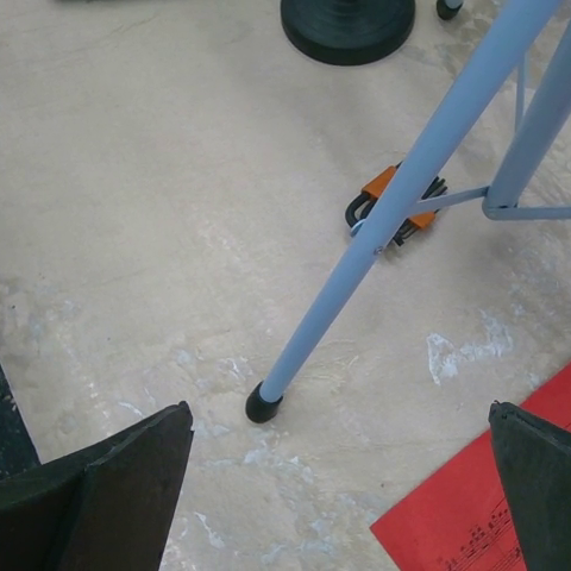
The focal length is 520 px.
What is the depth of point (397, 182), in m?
0.19
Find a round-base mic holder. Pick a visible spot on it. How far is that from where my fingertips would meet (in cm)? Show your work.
Where the fingertips would meet: at (340, 419), depth ≈ 14.6 cm
Round-base mic holder: at (347, 32), depth ≈ 39.9 cm
Ahead = object depth - fingertip depth = 39.9 - 14.6 = 25.3 cm
Right of the fingertips ≈ 0.2 cm
Down from the fingertips ≈ -23.7 cm
Straight-line distance = sqrt(ahead^2 + right^2 + down^2) = sqrt(25.3^2 + 0.2^2 + (-23.7)^2) = 34.7 cm
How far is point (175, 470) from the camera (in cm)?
13.1
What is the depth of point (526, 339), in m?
0.34
